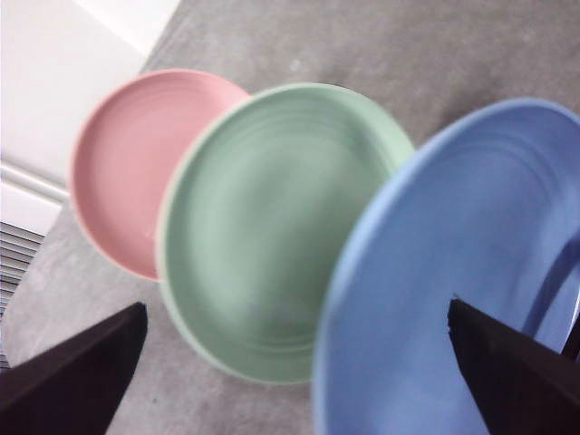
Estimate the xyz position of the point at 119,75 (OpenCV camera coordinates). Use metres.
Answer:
(-0.620, -0.490, 1.432)

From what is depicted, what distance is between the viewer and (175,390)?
1.424 feet

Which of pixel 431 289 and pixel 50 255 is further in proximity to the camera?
pixel 50 255

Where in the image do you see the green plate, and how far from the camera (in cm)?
(264, 227), 27.5 cm

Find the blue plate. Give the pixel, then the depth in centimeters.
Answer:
(453, 246), 18.2 centimeters

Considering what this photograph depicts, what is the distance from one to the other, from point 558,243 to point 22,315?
810mm

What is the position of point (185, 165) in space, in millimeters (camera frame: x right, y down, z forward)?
(-63, -29, 231)

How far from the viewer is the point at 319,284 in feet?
0.992

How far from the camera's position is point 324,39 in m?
0.508

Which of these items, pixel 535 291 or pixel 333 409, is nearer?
pixel 333 409

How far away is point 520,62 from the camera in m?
0.342

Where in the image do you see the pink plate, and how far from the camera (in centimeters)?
(128, 163), 38.4 centimeters

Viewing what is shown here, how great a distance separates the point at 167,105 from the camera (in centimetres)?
38.5

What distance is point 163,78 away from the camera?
36.8 cm

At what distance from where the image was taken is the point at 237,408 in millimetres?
375

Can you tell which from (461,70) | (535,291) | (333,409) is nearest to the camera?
(333,409)

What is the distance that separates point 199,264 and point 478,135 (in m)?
0.170

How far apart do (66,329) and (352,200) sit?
0.523m

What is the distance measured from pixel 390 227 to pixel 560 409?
0.077 meters

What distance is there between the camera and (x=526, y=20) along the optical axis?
0.354 meters
